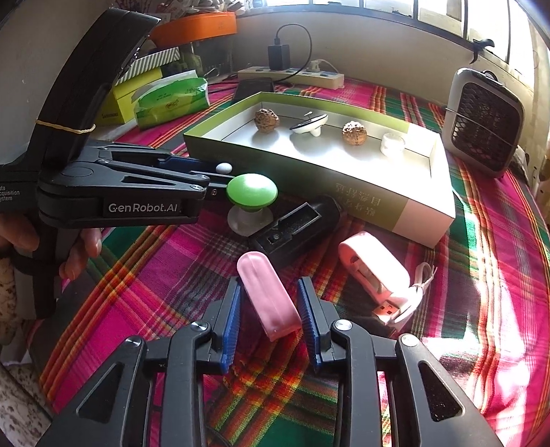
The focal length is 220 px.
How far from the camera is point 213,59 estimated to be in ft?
1.645

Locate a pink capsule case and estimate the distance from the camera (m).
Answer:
(268, 296), 0.102 m

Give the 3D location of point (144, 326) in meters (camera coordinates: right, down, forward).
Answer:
(-0.083, 0.065, 0.112)

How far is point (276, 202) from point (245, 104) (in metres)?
0.164

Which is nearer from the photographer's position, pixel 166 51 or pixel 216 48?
pixel 166 51

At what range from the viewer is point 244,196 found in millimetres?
135

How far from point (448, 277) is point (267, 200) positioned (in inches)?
5.61

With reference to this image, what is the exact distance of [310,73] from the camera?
15.73 inches

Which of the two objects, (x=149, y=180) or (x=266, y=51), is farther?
(x=266, y=51)

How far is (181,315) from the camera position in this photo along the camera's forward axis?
0.389ft

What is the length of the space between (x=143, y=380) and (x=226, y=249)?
107mm

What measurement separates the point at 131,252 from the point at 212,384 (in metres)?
0.119

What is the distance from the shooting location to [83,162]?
0.260 ft

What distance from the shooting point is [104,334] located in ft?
0.344

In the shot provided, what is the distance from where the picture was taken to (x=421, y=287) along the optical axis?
0.108 meters

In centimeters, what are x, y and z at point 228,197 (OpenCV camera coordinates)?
(-2.9, -1.6, 13.8)

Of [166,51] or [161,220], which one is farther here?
[166,51]

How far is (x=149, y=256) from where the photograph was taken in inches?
5.81
